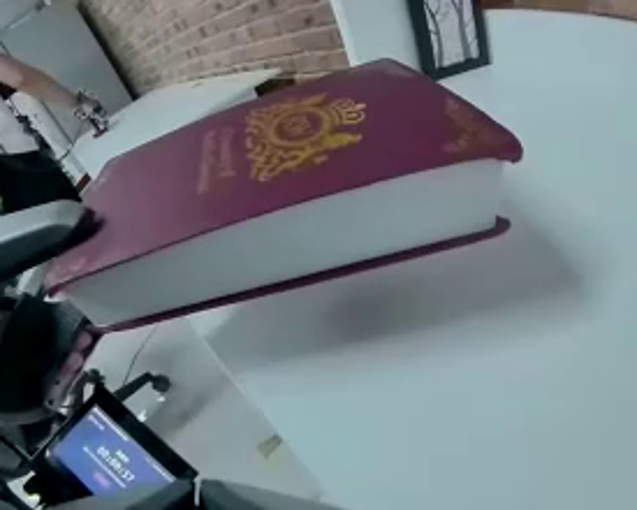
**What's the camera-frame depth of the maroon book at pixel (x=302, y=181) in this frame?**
From the lens, the maroon book at pixel (x=302, y=181) is about 0.155 metres away.

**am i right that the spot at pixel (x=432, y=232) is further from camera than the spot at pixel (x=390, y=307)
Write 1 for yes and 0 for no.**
0

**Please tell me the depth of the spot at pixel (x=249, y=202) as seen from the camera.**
The photo places the spot at pixel (x=249, y=202) at a depth of 0.150 metres.

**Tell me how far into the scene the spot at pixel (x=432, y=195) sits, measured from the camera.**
In this image, the depth of the spot at pixel (x=432, y=195) is roughly 0.155 metres.

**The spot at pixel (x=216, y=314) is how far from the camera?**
The camera sees the spot at pixel (x=216, y=314) at a depth of 0.272 metres.

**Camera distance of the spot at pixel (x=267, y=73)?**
From the viewpoint of this photo, the spot at pixel (x=267, y=73) is 0.997 metres away.

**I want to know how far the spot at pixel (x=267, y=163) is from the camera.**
From where the picture was taken, the spot at pixel (x=267, y=163) is about 0.172 metres away.

